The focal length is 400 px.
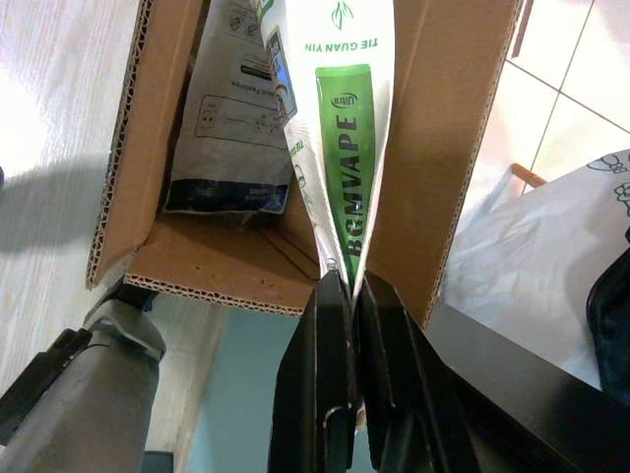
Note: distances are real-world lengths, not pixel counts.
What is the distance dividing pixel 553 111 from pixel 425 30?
645 millimetres

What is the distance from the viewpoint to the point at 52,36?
1.636 feet

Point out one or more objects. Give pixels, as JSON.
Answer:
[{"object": "box", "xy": [453, 147]}]

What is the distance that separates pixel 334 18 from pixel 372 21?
1.1cm

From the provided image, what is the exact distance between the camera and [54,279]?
0.545 m

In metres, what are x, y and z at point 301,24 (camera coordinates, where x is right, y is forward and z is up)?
(-0.004, 0.114, 0.060)

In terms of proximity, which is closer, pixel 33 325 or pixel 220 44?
pixel 220 44

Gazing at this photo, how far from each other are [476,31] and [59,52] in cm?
49.8

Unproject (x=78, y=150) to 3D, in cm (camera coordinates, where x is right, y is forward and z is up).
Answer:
(-31.7, 53.2, 10.9)

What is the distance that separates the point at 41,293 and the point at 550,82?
0.979m

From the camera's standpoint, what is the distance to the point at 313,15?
4.49 inches

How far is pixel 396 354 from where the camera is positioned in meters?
0.073

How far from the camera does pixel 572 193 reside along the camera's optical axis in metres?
0.534

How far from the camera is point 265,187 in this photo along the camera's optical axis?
0.515m

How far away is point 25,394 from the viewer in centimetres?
25.1

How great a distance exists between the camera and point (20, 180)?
521 millimetres

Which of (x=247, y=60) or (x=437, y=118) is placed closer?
(x=437, y=118)

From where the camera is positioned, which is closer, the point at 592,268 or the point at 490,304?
the point at 592,268
